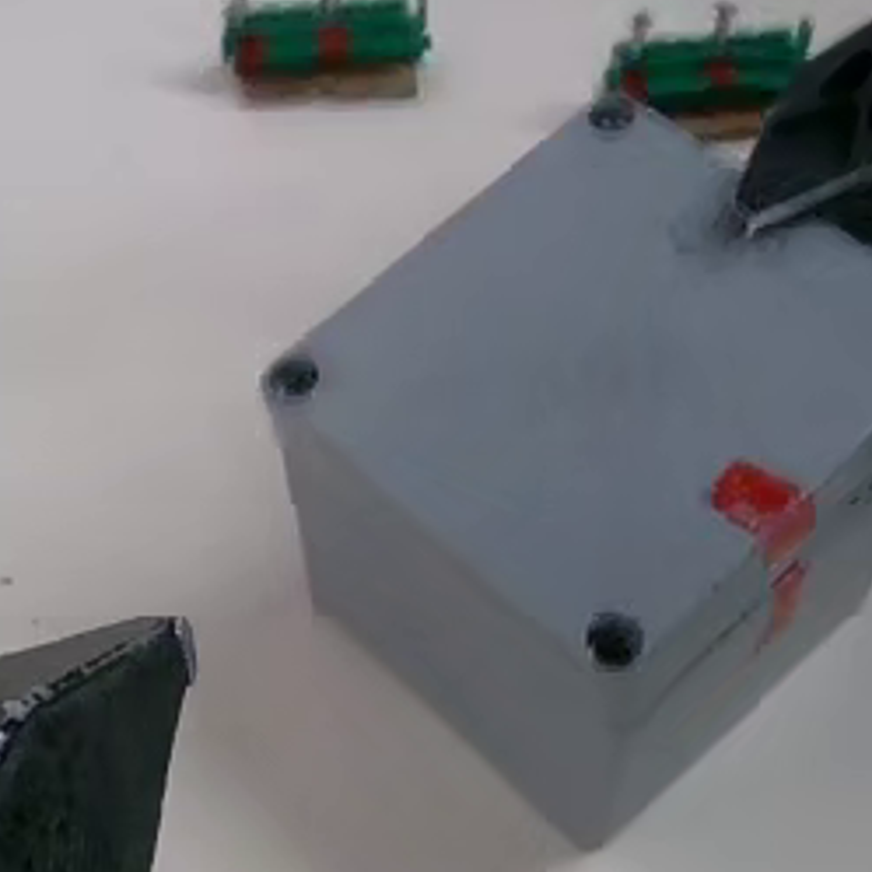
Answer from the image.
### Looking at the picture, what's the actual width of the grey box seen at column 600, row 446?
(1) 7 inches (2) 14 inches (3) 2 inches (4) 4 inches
4

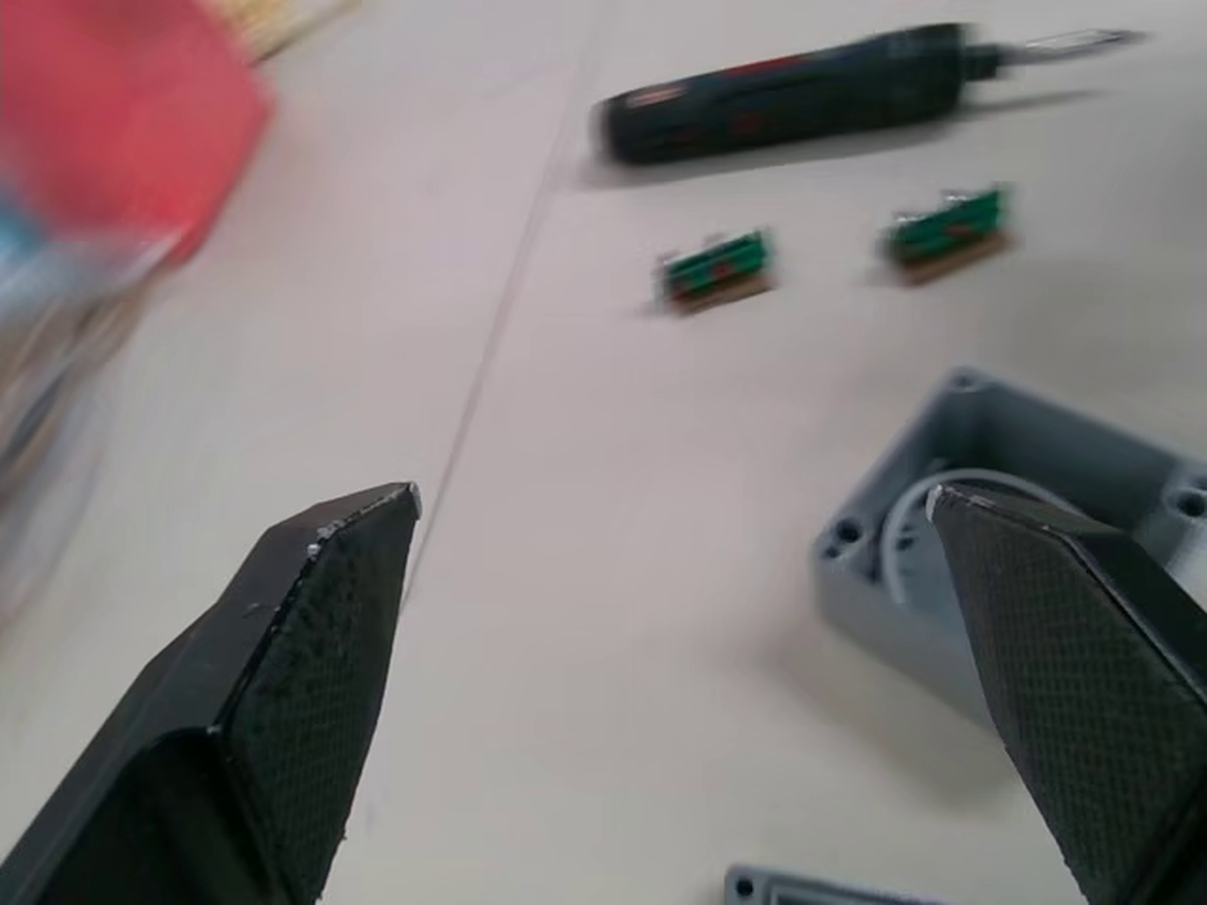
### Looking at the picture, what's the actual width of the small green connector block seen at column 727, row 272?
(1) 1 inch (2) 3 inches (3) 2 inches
1

